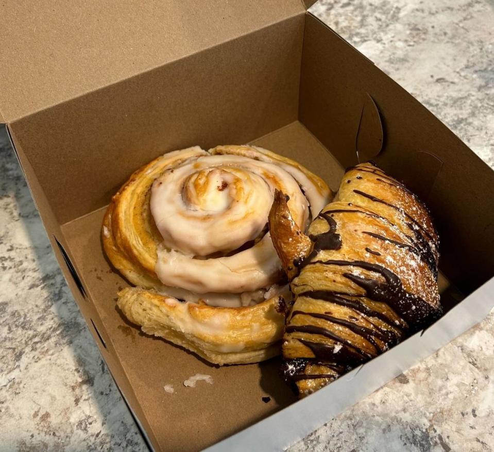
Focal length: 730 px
The point at (355, 324) sits 390 mm from the camera.
Between the point at (378, 46) and the pastry crumb seen at (197, 379), the one that comes first in depth is the pastry crumb seen at (197, 379).
From where the picture was taken, the swirl of pastry is about 442 mm away.
The point at (38, 104) appears at a camera distance of 444 mm.
The distance between the camera and the chocolate croissant comes out to 389 mm.
The depth of the point at (124, 330) is 469 mm.
